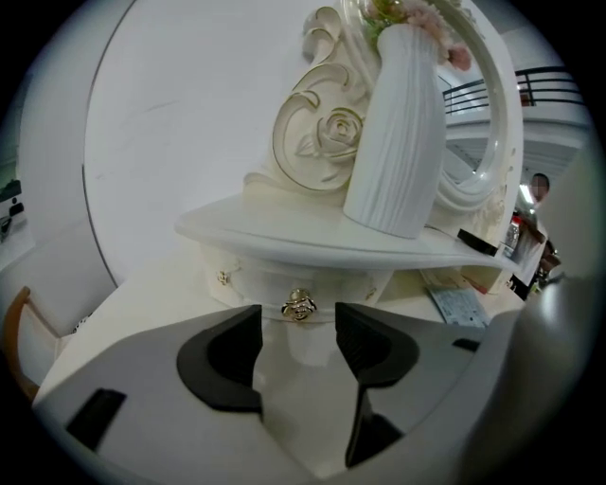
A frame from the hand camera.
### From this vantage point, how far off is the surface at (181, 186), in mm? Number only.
188

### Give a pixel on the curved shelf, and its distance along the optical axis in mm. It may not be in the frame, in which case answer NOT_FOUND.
(284, 232), 87 mm

